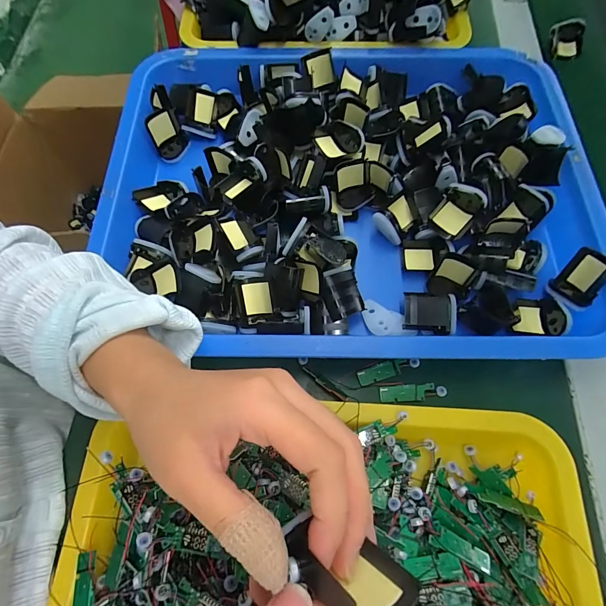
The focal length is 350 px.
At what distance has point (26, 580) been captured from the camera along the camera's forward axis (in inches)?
8.44

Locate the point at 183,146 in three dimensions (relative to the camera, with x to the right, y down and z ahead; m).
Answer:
(-0.128, -0.165, 0.383)

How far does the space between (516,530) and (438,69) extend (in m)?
0.427

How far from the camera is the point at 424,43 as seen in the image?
0.400 m

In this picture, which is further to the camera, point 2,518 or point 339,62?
point 339,62

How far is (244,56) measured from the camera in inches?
15.43

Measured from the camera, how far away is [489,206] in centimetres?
30.8

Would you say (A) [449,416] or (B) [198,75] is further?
(B) [198,75]

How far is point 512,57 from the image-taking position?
37.6 cm

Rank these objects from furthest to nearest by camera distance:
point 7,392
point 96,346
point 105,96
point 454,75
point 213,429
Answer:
point 105,96 > point 454,75 > point 7,392 > point 96,346 > point 213,429

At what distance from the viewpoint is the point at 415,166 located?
35.0 cm

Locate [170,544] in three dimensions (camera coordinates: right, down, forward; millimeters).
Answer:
(-79, 145, 197)

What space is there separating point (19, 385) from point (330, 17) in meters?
0.451

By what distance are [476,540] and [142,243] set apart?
33.2 centimetres

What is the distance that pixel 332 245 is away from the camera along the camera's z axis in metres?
0.303

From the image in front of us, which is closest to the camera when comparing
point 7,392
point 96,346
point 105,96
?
point 96,346

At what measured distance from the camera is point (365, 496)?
0.130 metres

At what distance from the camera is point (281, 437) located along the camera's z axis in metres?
0.127

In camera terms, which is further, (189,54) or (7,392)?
(189,54)

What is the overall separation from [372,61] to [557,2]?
2.313 feet

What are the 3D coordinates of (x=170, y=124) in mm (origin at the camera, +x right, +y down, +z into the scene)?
(-134, -180, 366)

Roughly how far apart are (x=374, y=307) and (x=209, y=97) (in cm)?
27.8

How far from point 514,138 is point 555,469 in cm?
28.8
